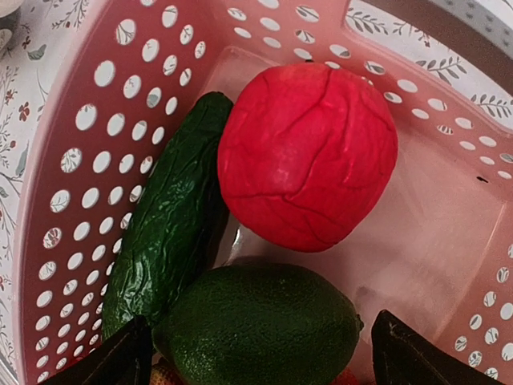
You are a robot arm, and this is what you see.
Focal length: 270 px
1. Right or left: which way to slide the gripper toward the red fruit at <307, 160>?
right
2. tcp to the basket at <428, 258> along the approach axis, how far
roughly 0.036 meters
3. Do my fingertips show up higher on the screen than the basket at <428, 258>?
no
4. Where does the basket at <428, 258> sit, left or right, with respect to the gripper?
right
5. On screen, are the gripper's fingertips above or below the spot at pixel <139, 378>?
above
